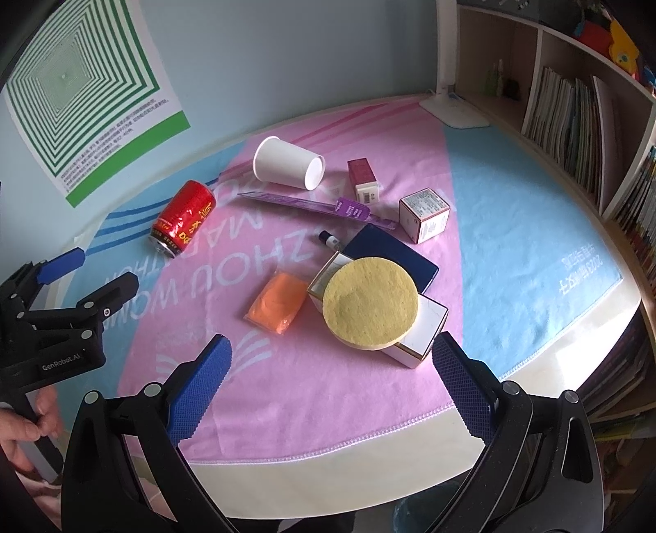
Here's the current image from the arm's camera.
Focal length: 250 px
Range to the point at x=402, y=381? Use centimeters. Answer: Roughly 20.2 cm from the viewpoint.
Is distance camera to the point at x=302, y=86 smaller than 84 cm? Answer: yes
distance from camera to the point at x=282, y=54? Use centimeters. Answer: Roughly 38.3 cm.
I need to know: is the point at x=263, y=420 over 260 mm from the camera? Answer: no
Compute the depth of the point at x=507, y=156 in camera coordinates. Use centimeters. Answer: That's 33.7 cm.
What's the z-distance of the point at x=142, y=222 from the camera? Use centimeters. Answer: Close to 40.8 cm.
